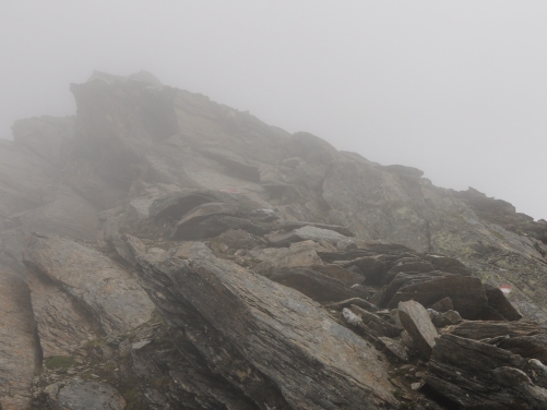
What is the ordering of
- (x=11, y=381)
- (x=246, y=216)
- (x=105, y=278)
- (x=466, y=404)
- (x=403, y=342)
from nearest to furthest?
(x=466, y=404)
(x=403, y=342)
(x=11, y=381)
(x=105, y=278)
(x=246, y=216)

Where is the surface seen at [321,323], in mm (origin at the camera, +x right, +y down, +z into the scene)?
(2095, 5097, 20811)

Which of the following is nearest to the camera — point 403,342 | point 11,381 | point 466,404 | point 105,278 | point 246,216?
point 466,404

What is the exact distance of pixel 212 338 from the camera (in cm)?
2180

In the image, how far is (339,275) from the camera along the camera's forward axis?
1054 inches

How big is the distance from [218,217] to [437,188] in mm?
26620

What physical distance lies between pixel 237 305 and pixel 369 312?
6.25 metres

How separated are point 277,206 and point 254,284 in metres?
24.4

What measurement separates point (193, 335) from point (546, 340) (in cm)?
1490

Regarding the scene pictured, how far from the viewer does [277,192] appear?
5074cm

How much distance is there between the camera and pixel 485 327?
1895 cm

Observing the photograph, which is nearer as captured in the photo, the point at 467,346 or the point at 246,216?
the point at 467,346

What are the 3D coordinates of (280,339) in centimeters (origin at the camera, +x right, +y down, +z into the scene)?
(33, 536, 1948)

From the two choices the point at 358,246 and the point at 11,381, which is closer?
the point at 11,381

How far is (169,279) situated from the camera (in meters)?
24.6

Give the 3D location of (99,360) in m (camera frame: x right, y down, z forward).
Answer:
(-8.11, 7.68, 25.76)

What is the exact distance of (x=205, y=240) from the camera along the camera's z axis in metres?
36.2

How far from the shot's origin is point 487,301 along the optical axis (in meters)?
23.3

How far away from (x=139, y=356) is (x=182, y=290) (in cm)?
431

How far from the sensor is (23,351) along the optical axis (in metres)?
26.8

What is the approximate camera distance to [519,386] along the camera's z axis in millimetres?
14370

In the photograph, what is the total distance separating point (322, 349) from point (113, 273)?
1727cm

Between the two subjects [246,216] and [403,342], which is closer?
[403,342]
